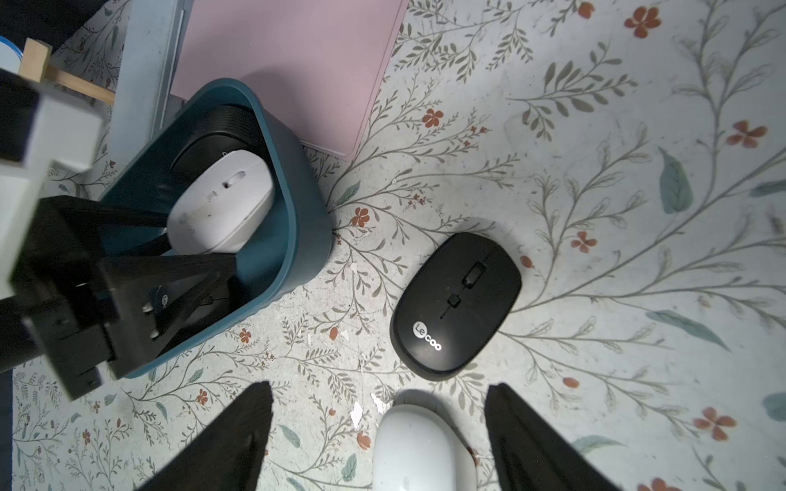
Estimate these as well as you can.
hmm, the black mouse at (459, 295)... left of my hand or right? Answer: right
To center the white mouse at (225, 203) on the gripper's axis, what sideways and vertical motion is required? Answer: left by 114 mm; up by 21 mm
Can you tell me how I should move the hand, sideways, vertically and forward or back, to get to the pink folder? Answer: left by 69 mm; up by 119 mm; forward by 233 mm
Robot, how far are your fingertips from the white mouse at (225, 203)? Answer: about 172 mm
